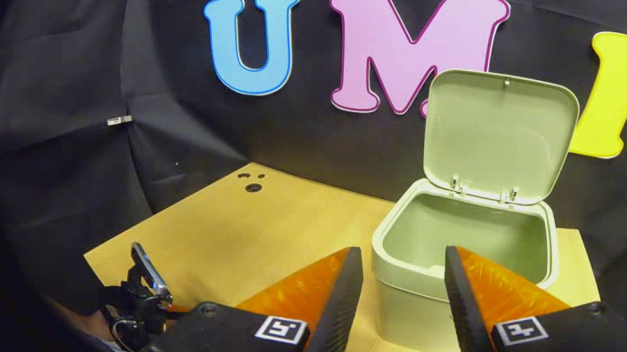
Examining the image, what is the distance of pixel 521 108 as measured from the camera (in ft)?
0.828

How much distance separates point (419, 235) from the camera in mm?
467

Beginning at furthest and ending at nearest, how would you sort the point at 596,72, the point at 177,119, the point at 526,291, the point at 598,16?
the point at 177,119 → the point at 596,72 → the point at 598,16 → the point at 526,291

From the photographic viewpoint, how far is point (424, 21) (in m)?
0.412

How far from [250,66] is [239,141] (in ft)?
1.078

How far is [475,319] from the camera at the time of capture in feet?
0.261

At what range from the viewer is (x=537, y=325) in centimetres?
5.8

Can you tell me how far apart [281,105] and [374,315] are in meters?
0.575

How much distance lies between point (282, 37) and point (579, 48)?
0.606 m

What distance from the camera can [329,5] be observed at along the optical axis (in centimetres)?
48.8

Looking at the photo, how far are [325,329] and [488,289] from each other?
0.068 metres

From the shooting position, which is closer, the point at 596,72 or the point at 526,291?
the point at 526,291

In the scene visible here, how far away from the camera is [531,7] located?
29.2 cm

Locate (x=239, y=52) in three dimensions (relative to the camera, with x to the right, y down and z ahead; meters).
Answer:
(-0.212, -0.341, 0.669)

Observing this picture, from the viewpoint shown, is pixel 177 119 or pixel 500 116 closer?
pixel 500 116

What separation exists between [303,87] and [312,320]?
62.3 centimetres

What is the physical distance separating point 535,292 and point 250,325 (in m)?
0.107

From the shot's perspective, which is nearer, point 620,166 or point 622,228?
point 620,166

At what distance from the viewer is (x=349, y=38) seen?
50.8 cm

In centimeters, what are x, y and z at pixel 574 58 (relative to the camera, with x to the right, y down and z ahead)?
(42.5, -21.6, 29.6)

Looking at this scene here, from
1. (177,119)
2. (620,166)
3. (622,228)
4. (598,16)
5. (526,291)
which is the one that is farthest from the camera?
(177,119)

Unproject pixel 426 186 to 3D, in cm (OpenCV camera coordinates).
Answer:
(15.6, 1.9, 38.6)

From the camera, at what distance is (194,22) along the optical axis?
68.4cm
